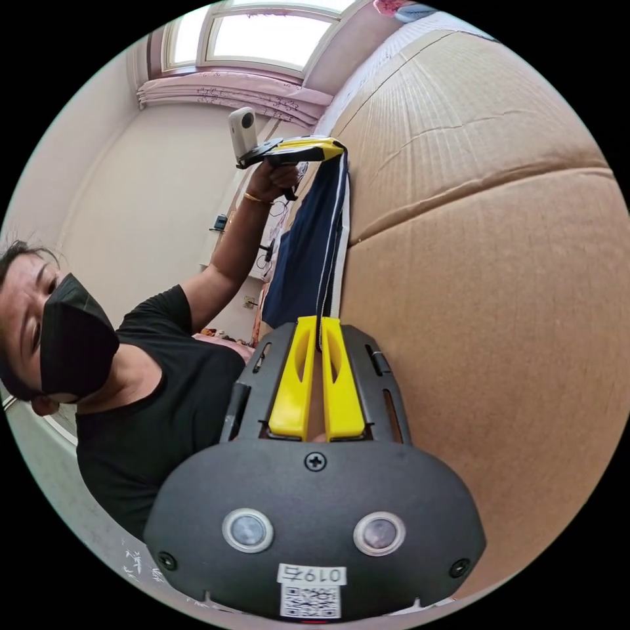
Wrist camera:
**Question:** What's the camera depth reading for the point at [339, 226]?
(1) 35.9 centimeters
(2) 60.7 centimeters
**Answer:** (1) 35.9 centimeters

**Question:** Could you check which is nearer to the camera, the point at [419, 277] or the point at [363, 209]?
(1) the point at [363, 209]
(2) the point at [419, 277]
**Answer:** (2) the point at [419, 277]

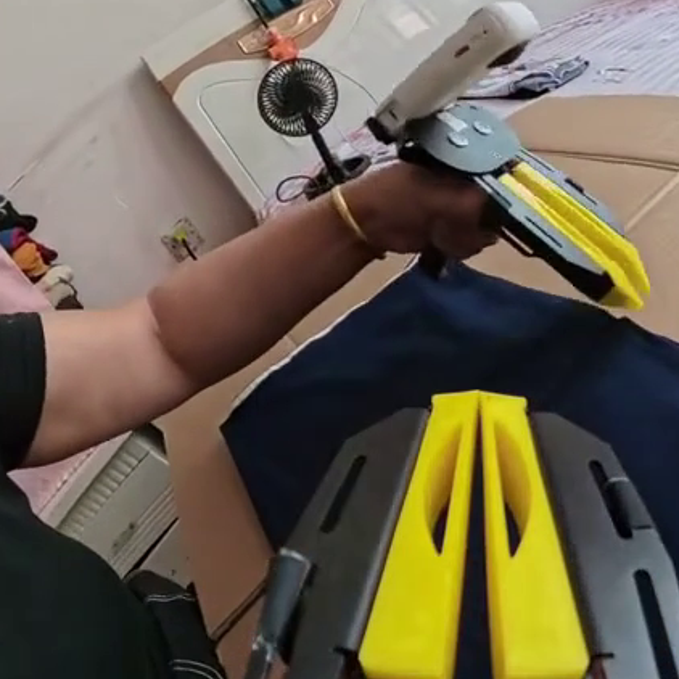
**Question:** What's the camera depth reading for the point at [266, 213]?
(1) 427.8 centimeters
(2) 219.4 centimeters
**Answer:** (2) 219.4 centimeters

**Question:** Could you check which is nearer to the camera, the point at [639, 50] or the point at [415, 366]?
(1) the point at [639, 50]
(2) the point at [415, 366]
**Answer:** (2) the point at [415, 366]

